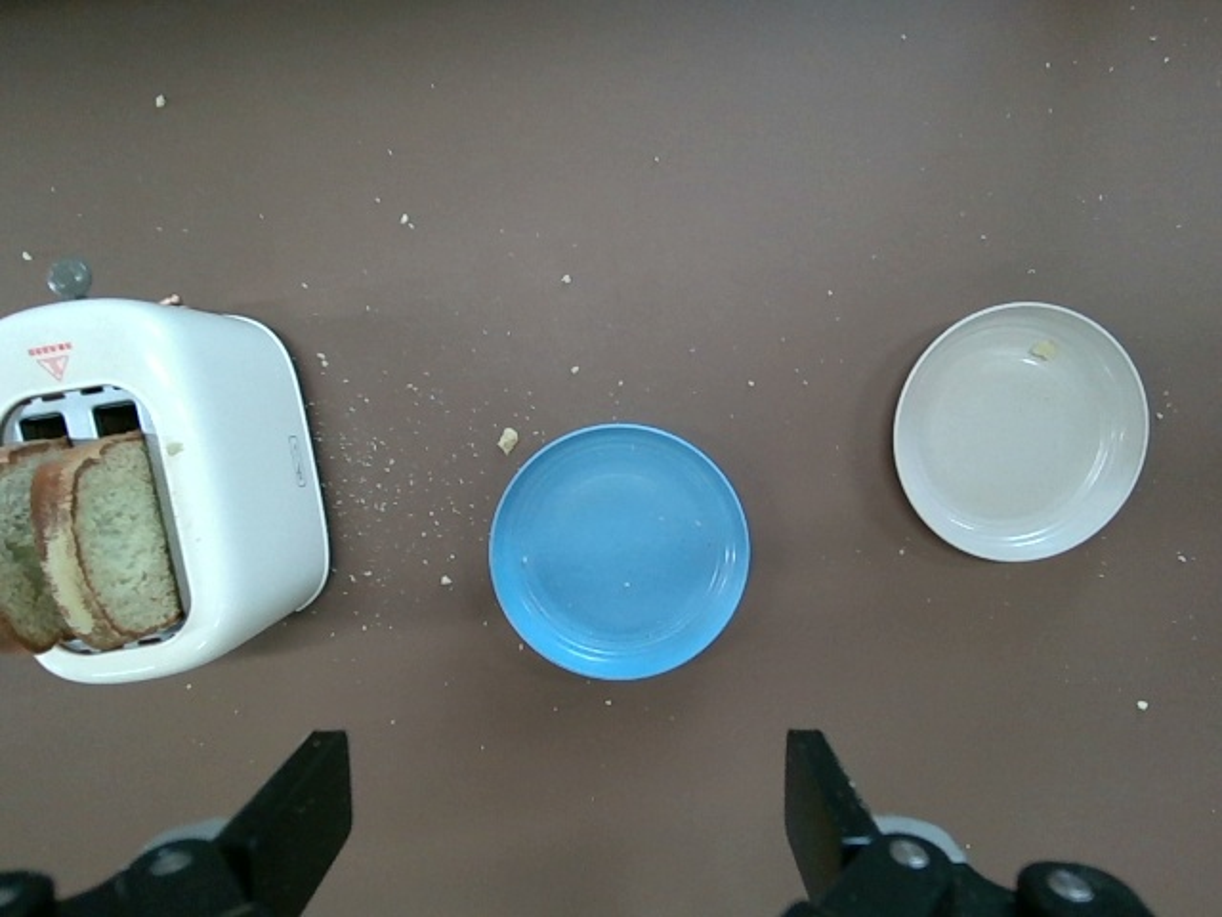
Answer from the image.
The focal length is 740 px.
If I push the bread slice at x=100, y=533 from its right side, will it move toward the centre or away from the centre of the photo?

Away from the centre

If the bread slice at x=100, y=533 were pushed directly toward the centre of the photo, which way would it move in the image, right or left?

Right

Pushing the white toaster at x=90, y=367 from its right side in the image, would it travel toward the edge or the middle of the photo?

The edge

